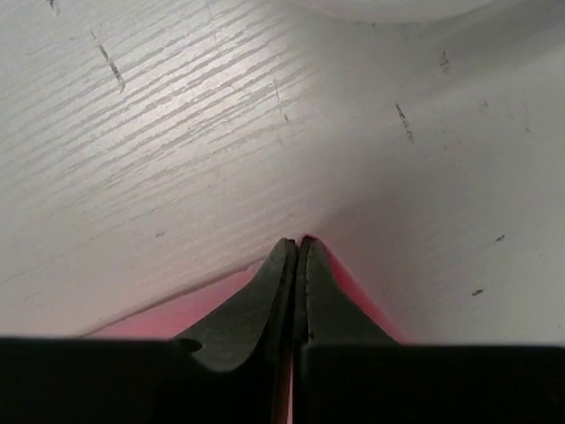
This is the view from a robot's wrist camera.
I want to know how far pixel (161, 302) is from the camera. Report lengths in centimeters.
The camera is 20 cm from pixel (161, 302).
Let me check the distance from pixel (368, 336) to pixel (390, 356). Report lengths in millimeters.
48 mm or so.
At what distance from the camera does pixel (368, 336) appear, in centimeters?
Roughly 8 cm.
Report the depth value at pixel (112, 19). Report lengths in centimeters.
Estimated at 18 cm.
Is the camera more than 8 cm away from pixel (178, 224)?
Yes.
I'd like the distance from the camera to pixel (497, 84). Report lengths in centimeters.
Around 17 cm.
